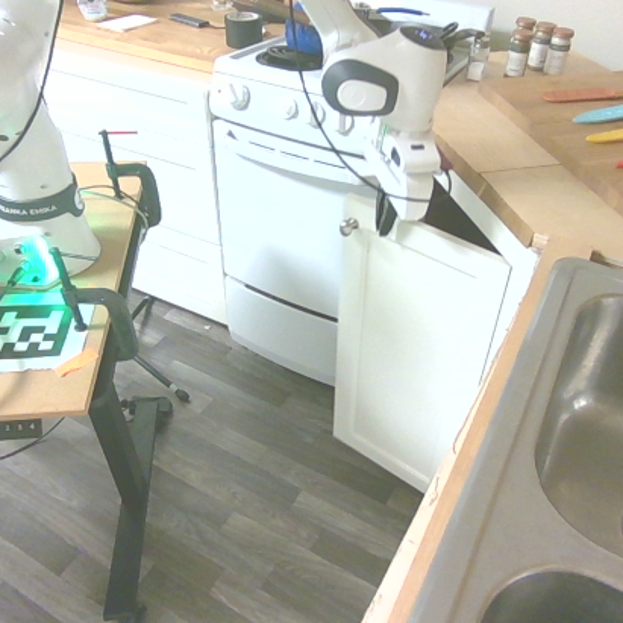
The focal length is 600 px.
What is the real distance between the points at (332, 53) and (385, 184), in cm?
22.3
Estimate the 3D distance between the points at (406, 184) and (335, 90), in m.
0.17
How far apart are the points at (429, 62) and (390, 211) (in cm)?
26.6
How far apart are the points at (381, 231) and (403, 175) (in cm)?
17.5
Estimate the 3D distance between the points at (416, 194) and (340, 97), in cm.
17.9
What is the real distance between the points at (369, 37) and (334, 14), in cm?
6.1
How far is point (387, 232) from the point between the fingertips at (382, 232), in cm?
1.0
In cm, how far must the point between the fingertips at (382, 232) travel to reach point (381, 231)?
1.5
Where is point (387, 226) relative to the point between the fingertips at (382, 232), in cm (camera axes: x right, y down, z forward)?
0.6, -0.9, -2.0
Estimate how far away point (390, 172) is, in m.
0.94
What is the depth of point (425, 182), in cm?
88.5
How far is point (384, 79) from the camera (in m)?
0.82
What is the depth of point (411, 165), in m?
0.86
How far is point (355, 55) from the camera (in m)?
0.82
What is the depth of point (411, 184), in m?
0.88
